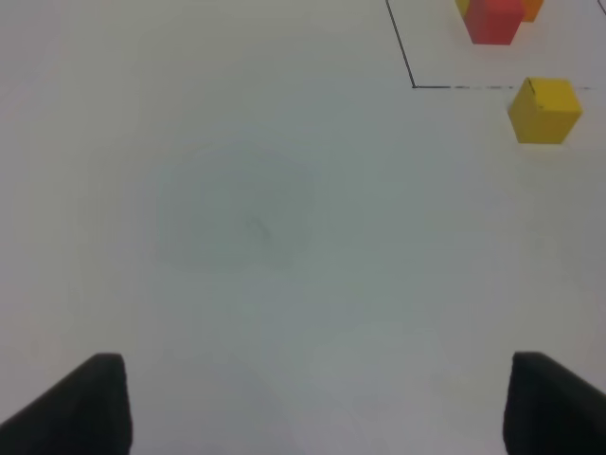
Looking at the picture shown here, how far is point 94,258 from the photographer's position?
0.391 metres

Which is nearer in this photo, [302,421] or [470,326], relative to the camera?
[302,421]

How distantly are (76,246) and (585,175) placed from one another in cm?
40.3

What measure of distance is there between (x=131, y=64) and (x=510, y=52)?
35.8cm

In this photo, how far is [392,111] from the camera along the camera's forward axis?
503 millimetres

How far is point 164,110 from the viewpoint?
47.5 cm

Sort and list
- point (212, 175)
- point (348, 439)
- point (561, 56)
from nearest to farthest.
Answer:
point (348, 439), point (212, 175), point (561, 56)

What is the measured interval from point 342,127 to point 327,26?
0.441 feet

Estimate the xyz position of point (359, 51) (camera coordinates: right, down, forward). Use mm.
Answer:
(48, -169, 544)

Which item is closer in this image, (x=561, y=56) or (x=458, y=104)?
(x=458, y=104)

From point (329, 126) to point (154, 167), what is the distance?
0.148 m

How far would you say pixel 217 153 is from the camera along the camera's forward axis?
1.494 ft

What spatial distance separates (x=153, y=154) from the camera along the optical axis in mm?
448

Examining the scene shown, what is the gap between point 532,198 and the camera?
18.19 inches

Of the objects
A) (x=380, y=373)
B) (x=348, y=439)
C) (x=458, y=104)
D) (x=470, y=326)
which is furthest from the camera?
(x=458, y=104)

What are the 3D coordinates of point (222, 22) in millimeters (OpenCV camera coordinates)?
(-82, -197, 547)

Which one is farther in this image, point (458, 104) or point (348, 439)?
point (458, 104)

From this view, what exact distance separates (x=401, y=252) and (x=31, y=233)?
10.21 inches

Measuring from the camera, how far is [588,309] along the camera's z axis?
0.408 meters

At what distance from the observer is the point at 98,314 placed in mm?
369

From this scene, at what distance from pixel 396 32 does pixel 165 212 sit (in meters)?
0.301

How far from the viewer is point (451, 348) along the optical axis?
381mm

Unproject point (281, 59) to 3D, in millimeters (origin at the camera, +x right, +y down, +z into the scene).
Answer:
(-24, -157, 527)
